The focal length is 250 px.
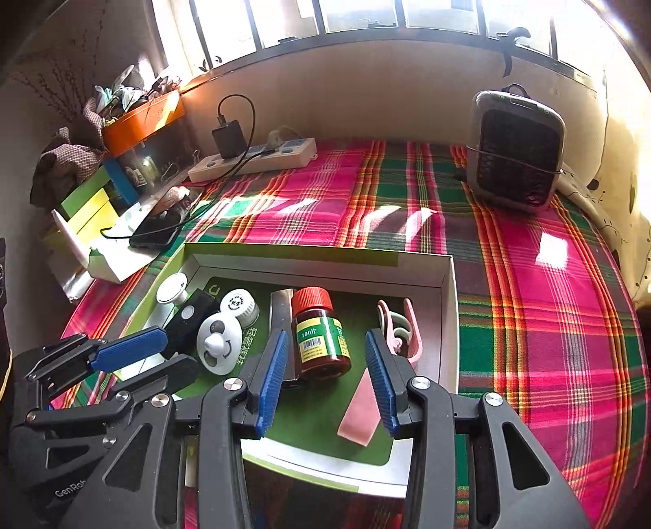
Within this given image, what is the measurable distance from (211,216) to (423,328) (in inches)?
11.90

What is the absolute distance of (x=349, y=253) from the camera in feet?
0.587

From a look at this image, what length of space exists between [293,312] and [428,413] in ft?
0.368

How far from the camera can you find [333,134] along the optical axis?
435mm

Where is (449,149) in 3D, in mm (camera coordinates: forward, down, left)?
(352, -212, -215)

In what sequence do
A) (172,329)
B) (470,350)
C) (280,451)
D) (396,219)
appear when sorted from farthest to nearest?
1. (396,219)
2. (172,329)
3. (470,350)
4. (280,451)

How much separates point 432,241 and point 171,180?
1.974 feet

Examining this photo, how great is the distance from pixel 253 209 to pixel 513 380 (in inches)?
12.72

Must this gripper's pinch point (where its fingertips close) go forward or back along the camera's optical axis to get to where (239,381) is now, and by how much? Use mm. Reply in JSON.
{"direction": "back", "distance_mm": 49}

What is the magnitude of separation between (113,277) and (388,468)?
37.2 centimetres

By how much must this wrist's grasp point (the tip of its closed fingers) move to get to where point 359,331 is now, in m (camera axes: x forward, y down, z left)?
(0.041, 0.004, -0.024)

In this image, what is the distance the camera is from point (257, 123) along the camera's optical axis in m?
0.459

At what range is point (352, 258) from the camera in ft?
0.594

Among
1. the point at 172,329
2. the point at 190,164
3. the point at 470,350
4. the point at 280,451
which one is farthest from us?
the point at 190,164

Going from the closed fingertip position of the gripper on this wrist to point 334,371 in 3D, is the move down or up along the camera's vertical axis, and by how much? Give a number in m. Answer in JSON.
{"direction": "down", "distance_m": 0.021}

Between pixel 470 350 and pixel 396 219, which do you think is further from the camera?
pixel 396 219

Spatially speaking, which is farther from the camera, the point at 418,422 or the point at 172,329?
the point at 172,329

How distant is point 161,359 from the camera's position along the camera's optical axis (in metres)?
0.177

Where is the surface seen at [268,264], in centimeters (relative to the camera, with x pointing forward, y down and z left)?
(21.0, -0.7, 4.7)

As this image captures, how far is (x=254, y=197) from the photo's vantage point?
1.074 ft

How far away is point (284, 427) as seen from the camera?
0.438 feet

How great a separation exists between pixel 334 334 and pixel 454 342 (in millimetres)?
69

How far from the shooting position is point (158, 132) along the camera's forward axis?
0.419 meters

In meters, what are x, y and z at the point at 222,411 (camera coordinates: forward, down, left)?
(0.064, 0.043, 0.031)

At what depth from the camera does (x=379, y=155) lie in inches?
14.30

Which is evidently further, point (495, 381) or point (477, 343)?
point (477, 343)

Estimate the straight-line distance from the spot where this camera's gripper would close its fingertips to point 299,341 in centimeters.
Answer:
2.1
